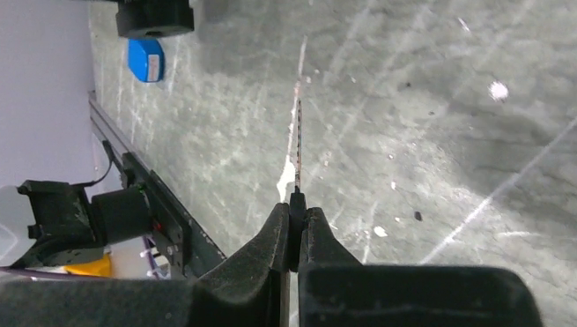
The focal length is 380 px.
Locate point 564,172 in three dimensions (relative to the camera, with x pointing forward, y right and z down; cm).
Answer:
(12.8, 9.8, 0.3)

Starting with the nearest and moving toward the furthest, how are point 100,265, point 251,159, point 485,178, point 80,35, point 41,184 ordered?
point 485,178
point 251,159
point 41,184
point 80,35
point 100,265

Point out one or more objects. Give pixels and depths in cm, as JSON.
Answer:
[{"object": "black padlock", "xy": [154, 11], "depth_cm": 27.4}, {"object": "key", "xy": [298, 145], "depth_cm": 24.7}]

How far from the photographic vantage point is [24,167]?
0.671m

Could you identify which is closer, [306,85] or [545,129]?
[545,129]

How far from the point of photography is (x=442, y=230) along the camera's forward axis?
0.564 ft

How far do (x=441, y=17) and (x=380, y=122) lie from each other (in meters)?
0.056

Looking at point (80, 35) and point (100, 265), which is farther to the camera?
point (100, 265)

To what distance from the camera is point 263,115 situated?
0.272 meters

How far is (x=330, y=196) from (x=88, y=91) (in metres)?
0.591

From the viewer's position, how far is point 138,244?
0.615 meters

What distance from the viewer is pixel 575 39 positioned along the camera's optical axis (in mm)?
118

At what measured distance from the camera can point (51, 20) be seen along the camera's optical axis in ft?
1.957

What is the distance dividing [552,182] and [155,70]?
1.200 ft

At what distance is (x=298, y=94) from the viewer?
0.238 meters

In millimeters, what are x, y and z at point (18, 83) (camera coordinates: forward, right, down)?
(611, -410, -122)

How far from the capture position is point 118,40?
505mm

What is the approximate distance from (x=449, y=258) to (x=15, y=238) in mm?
388
